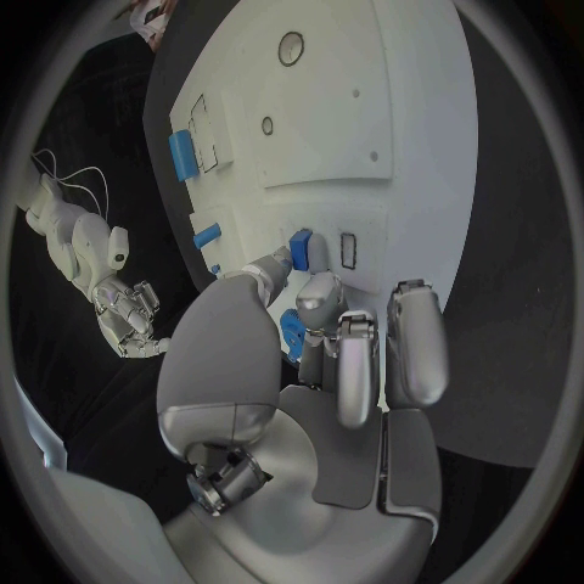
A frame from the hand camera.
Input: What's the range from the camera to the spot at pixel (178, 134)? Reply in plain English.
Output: Depth: 142 mm.
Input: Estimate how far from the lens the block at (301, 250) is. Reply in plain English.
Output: The block at (301, 250) sits about 130 mm away.
